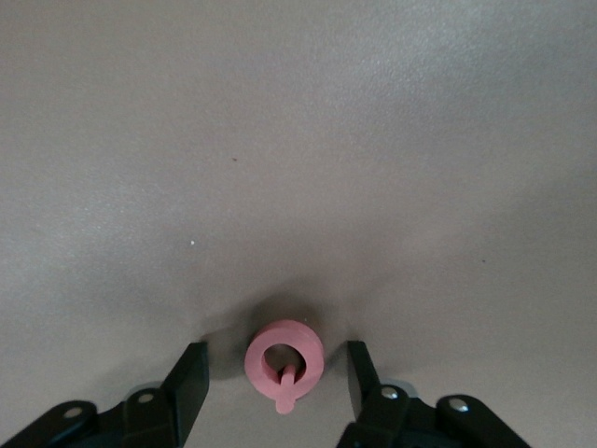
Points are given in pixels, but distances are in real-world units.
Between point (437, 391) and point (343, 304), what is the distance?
5.7 centimetres

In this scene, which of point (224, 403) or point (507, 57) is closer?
point (507, 57)

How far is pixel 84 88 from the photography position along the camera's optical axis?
0.142m

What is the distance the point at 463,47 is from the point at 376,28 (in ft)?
0.109

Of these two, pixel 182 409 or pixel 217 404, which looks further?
pixel 217 404

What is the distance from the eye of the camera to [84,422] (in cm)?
10.0

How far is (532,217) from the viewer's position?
5.60 inches

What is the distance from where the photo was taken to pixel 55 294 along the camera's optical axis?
15.6cm

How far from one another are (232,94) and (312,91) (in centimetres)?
3.1

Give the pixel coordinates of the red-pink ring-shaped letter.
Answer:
[285, 362]

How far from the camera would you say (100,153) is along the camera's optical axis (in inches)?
5.73

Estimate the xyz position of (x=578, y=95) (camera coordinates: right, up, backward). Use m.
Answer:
(0.105, 0.049, -0.135)

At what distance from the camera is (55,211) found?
0.492 ft

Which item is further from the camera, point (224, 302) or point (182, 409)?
point (224, 302)

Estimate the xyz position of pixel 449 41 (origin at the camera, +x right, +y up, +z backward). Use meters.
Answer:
(0.055, 0.069, -0.133)

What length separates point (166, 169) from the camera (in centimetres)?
14.5

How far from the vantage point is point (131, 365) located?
0.160 metres

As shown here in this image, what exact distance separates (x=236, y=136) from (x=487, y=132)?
3.83 inches
